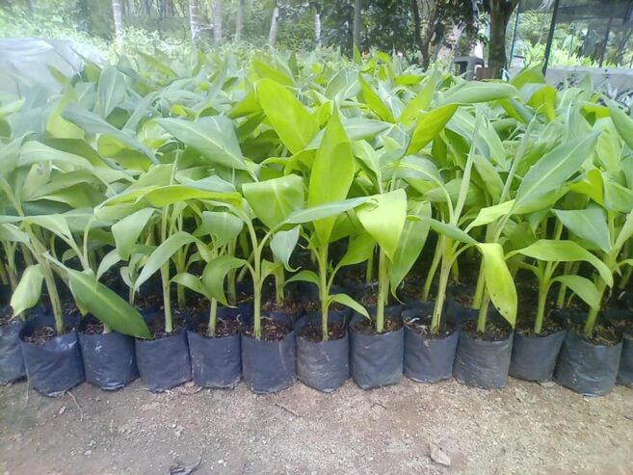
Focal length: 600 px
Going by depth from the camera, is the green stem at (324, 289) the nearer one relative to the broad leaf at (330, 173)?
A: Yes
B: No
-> B
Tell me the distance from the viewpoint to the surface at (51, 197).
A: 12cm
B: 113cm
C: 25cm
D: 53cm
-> B
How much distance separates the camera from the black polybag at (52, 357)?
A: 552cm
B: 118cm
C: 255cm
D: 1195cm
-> B
